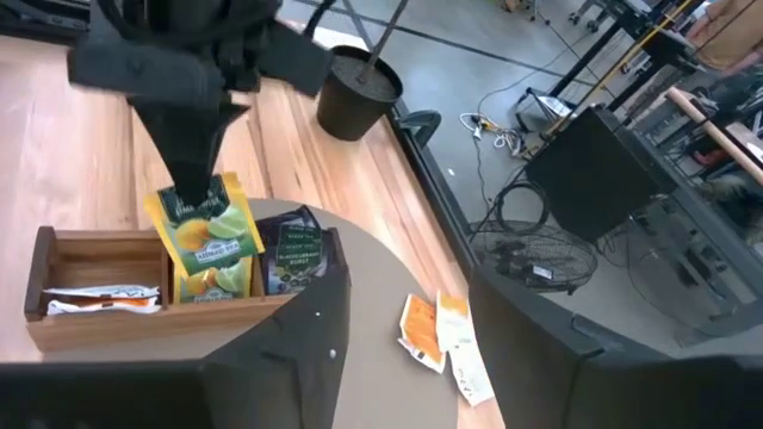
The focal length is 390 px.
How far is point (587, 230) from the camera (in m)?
2.282
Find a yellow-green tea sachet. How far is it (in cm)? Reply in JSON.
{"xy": [208, 231], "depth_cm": 28.9}
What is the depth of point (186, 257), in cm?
29.0
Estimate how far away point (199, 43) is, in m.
0.212
